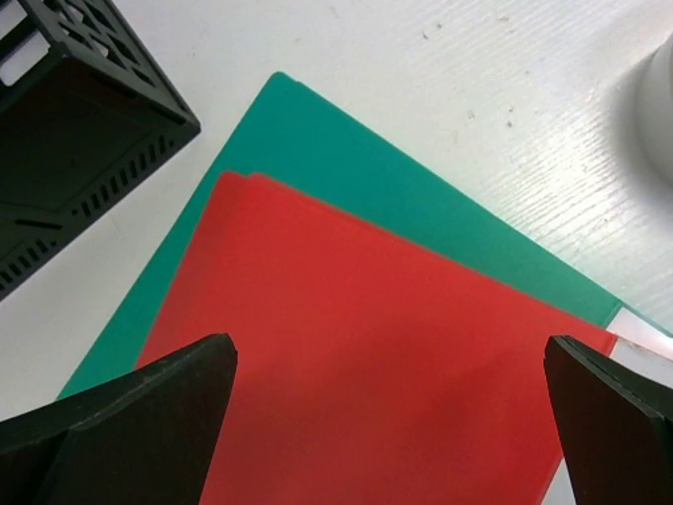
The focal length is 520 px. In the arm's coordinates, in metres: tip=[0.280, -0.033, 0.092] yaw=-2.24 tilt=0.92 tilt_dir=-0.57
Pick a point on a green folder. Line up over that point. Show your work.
Green folder: at (311, 136)
Where the gripper would land: (421, 333)
Gap right in the image ≈ -0.054 m
Gap up in the image ≈ 0.095 m
Image right, in the arm's axes = (cos(yaw), sin(yaw)) = (cos(-2.24), sin(-2.24)) = (-0.620, -0.784)
Image up, in the arm's axes = (-sin(yaw), cos(yaw)) = (0.784, -0.620)
Move = gap right × image right + gap up × image up = -0.054 × (-0.620, -0.784) + 0.095 × (0.784, -0.620) = (0.108, -0.017) m
Target = tip + move = (0.280, -0.033) + (0.108, -0.017) = (0.388, -0.050) m
Distance to move = √(0.108² + (-0.017)²) = 0.109 m
Lined up to begin with (within 0.02 m)? 0.109 ≥ 0.02, so no
